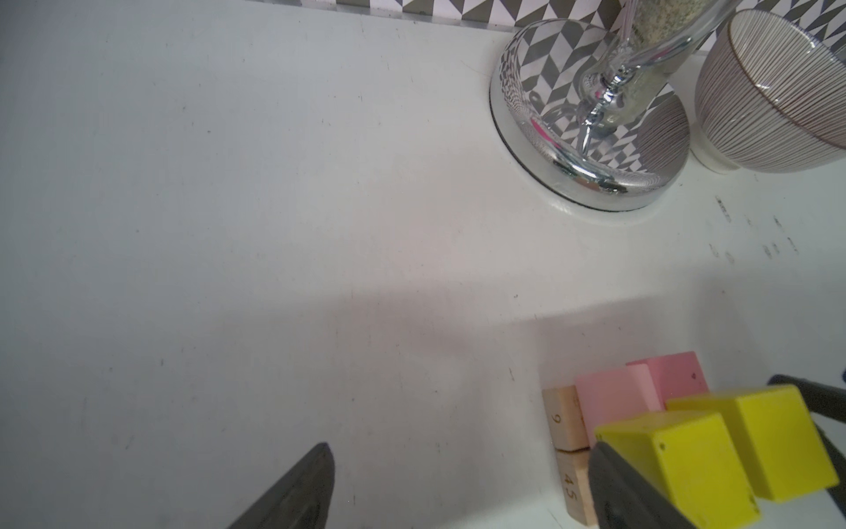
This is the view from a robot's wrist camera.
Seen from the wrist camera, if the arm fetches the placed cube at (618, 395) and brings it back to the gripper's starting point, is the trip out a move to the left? No.
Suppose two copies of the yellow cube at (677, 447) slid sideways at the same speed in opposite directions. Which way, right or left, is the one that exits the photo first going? Right.
